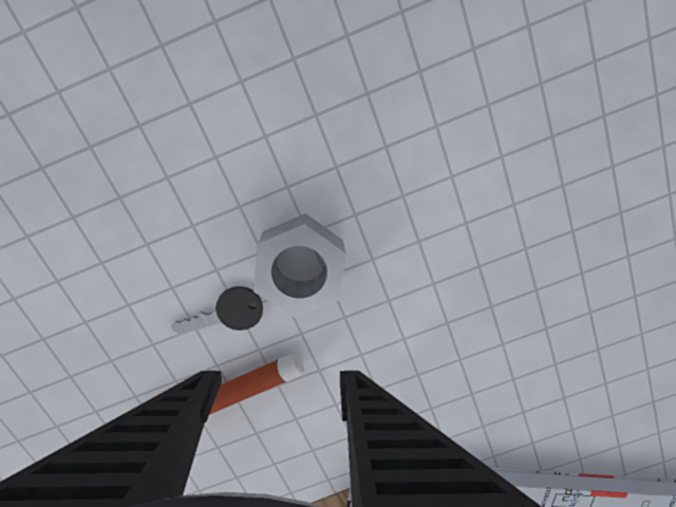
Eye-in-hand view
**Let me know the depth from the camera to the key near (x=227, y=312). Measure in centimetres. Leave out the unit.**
20.6

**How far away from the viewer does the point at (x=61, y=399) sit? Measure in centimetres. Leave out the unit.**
22.1

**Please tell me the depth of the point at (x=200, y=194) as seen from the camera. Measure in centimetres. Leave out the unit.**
19.0

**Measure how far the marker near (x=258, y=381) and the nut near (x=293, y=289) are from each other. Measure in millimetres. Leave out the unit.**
54

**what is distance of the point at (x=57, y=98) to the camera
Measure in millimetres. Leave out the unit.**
174

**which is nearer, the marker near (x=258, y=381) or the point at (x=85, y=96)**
point at (x=85, y=96)

